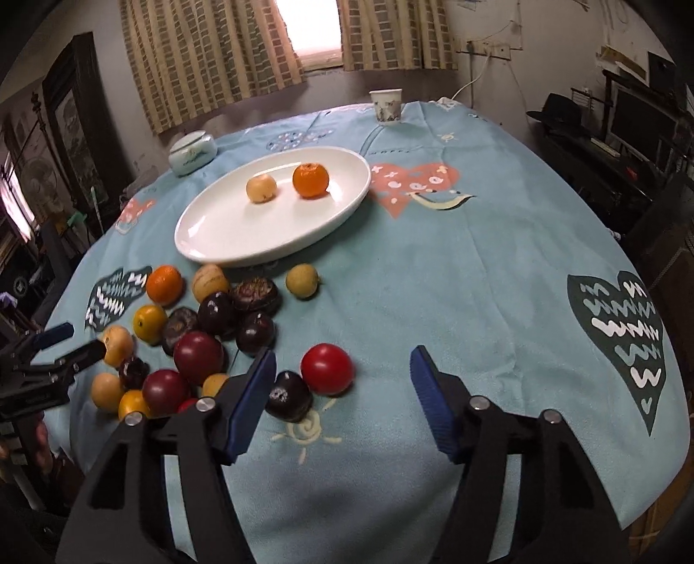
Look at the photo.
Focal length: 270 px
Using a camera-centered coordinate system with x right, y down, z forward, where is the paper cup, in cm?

(9.3, -39.3, 47.0)

